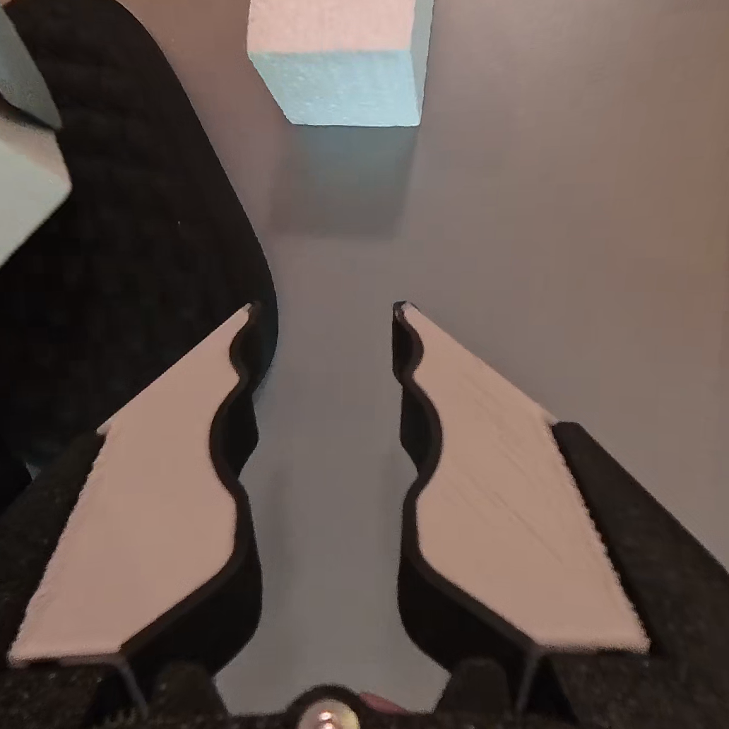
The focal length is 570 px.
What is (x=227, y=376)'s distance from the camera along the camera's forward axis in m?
0.105

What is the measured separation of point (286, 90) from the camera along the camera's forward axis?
0.188 meters

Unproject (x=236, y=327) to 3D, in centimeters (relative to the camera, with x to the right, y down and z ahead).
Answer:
(-2.8, -0.8, 12.0)

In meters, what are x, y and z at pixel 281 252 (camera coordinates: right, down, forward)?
(-0.033, -0.043, 0.213)

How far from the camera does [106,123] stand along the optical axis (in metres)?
0.204

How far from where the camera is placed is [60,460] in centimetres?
8.4

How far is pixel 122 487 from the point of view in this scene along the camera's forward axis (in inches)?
3.16

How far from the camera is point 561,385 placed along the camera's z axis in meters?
0.199

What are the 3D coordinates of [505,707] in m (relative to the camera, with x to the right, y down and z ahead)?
(0.014, 0.034, 0.058)

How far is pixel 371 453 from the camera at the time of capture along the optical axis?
20.6 cm

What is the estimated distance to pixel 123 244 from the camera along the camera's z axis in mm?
202

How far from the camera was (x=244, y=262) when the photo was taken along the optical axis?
0.201 metres
